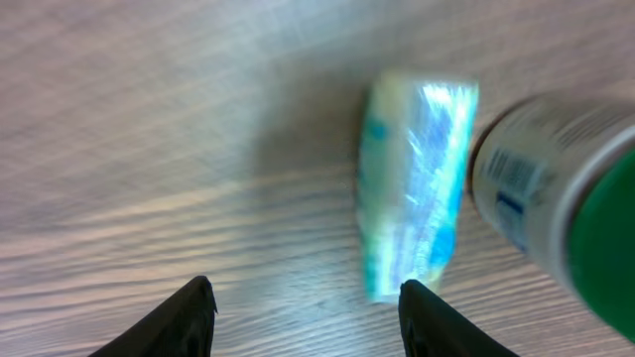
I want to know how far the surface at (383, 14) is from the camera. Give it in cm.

It's roughly 13.2 centimeters from the lens.

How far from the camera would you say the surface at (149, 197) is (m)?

Somewhere near 0.155 meters.

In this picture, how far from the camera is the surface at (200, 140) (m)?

0.147 meters, roughly.

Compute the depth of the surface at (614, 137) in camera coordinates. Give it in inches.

Approximately 3.6 inches.

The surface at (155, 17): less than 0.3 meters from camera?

Yes.

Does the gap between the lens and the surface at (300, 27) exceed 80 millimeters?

Yes.

